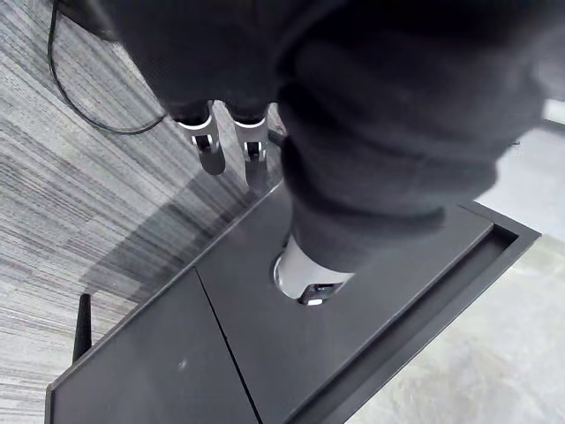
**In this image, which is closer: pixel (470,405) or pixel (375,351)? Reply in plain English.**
Looks like pixel (470,405).

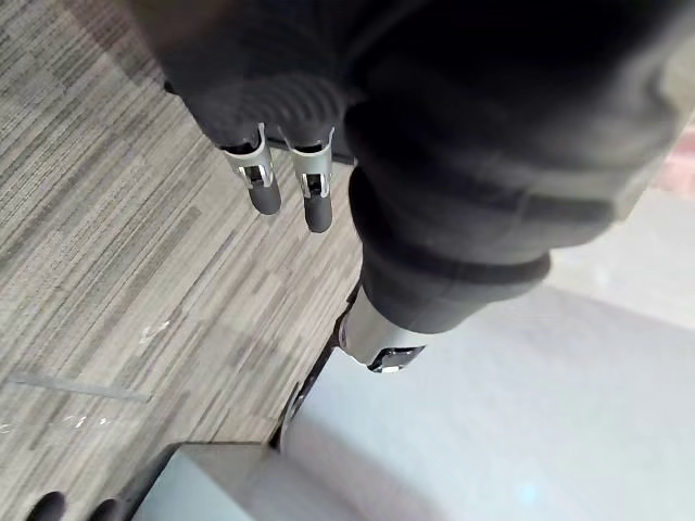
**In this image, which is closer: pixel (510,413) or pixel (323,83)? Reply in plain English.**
Looks like pixel (323,83).

